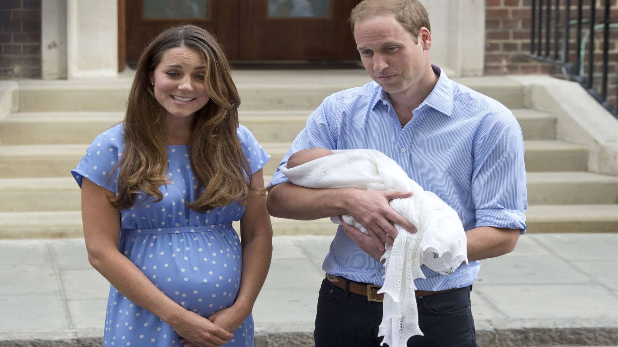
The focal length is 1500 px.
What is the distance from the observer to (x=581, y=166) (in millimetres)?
14109

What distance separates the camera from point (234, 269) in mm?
5102

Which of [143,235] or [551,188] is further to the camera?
[551,188]

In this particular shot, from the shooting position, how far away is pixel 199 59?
16.0ft

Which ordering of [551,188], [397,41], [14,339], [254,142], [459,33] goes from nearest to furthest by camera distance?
[397,41] → [254,142] → [14,339] → [551,188] → [459,33]

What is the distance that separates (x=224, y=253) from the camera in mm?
5098

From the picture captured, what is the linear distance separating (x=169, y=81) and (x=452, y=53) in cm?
1185

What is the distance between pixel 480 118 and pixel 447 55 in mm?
12029

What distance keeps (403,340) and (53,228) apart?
747 centimetres

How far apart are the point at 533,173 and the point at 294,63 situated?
6059 mm

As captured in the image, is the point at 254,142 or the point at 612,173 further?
the point at 612,173

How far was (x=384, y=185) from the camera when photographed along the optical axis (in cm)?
459

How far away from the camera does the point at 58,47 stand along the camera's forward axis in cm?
1518

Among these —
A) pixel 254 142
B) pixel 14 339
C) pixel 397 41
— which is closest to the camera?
pixel 397 41

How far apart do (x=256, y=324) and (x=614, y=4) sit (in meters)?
9.58

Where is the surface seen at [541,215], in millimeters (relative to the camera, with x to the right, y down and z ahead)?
(1962, 357, 12648)

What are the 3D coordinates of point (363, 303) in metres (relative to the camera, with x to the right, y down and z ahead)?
(0.18, 0.42, 4.86)

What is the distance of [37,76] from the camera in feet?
50.3

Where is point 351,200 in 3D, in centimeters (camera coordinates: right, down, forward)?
(13, 8, 454)

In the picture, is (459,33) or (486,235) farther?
(459,33)

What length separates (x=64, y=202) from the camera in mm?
12258

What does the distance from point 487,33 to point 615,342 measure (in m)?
8.25

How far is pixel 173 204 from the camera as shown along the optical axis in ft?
16.1
